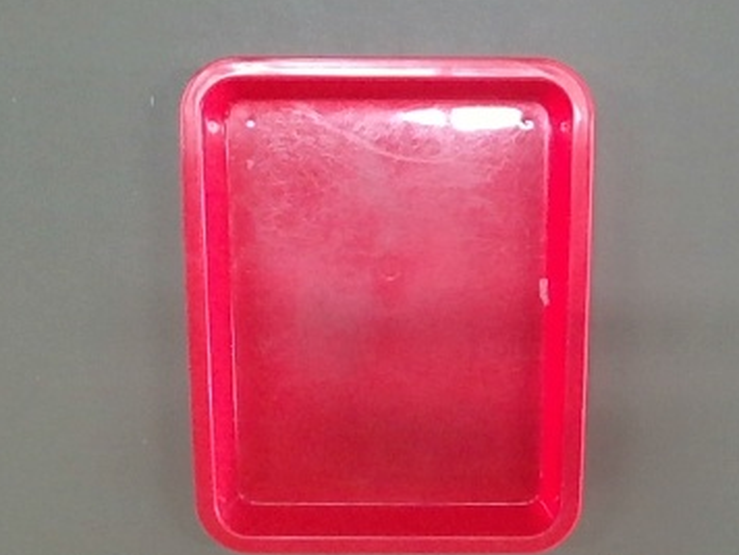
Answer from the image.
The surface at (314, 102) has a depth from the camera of 0.543m.
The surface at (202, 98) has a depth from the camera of 0.519m.
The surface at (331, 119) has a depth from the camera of 0.544m.
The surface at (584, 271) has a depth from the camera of 0.527m.
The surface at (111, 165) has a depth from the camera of 0.561m.
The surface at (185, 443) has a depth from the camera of 0.583m.
